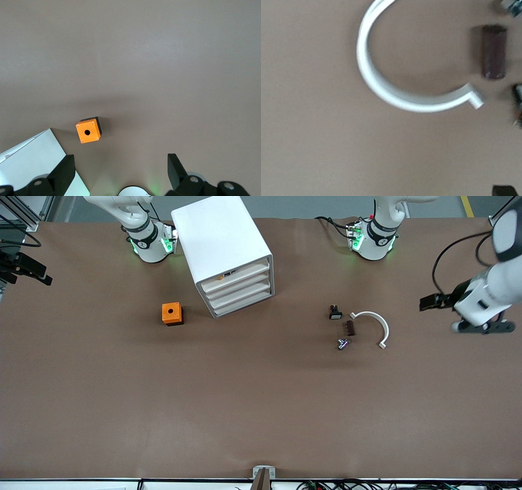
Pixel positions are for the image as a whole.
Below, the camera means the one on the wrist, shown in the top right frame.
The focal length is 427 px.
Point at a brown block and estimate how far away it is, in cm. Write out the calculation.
Position in the image: (492, 51)
Opposite edges: (492, 80), (494, 25)
Span in pixels = √((494 − 492)² + (80 − 25)²) = 55 px
Real span ≈ 6.5 cm
Depth = focal length × real span ÷ span in pixels = 427 × 6.5 ÷ 55 = 50.5 cm
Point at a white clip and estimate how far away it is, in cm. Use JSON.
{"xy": [382, 88], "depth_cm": 51.5}
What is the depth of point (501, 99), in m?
0.545
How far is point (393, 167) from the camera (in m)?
0.588
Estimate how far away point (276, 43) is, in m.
0.513
